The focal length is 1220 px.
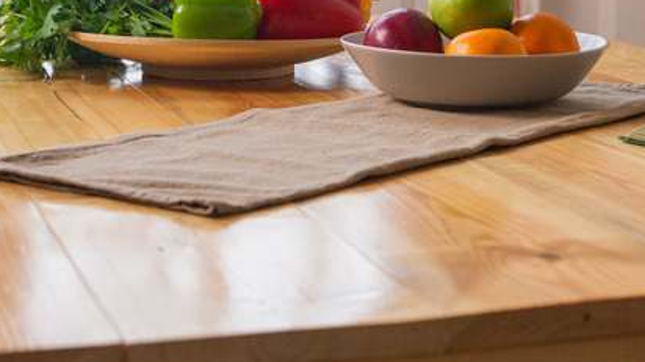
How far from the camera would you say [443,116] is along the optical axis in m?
1.08

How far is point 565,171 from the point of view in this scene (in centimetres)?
89

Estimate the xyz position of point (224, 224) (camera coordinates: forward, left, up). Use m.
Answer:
(0.74, 0.06, -0.03)

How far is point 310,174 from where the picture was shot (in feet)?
2.82

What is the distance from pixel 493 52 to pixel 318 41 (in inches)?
11.0

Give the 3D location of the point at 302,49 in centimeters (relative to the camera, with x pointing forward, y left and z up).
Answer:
(131, 2, 14)

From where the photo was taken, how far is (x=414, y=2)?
3327 mm

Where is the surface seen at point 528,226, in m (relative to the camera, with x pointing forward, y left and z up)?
(0.73, -0.12, -0.03)

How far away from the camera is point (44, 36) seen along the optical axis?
4.45 ft

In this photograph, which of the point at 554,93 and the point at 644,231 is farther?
the point at 554,93

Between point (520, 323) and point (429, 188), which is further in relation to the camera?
point (429, 188)

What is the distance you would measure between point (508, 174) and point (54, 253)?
13.6 inches

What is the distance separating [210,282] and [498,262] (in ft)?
0.51

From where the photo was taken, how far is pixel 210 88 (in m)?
1.32

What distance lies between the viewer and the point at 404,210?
2.56ft

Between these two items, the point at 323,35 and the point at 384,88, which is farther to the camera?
the point at 323,35

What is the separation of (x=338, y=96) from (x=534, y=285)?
0.66 metres

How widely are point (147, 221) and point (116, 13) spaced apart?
2.18 feet

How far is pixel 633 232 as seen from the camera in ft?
2.35

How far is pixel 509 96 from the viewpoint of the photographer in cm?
111

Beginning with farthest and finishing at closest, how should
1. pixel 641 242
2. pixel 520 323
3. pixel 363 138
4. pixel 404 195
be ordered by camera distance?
pixel 363 138, pixel 404 195, pixel 641 242, pixel 520 323

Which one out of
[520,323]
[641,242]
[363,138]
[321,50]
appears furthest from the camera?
[321,50]

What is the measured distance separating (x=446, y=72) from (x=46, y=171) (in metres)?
0.38
